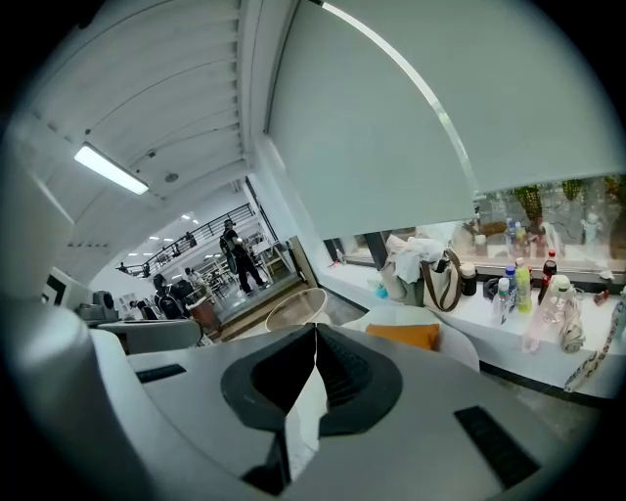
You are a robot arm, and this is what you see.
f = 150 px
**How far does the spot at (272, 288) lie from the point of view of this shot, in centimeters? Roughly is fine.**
300 cm

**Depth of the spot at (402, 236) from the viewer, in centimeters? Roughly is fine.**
97 cm

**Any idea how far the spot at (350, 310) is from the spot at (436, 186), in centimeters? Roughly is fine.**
146 cm

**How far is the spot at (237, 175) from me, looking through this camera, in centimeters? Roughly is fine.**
266 cm

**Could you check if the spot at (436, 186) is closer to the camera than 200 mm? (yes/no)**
No

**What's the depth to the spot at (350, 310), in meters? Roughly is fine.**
1.61 m

